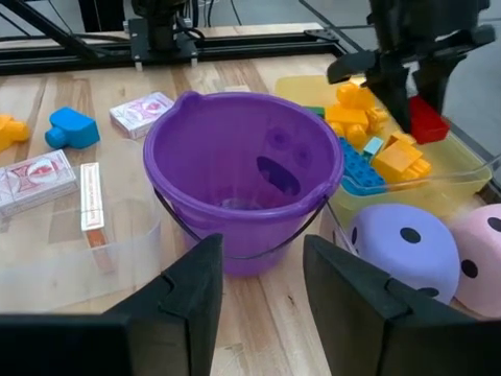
[request] How far ahead, along the approach direction, is the purple cup seen at (243, 166) from the gripper fingers?
[A] 27.5 cm [B] 53.7 cm
[reply] A
[request] Is the pointing axis of your fingers within 3 cm of the purple cup seen at (243, 166)?
[A] No [B] Yes
[reply] A
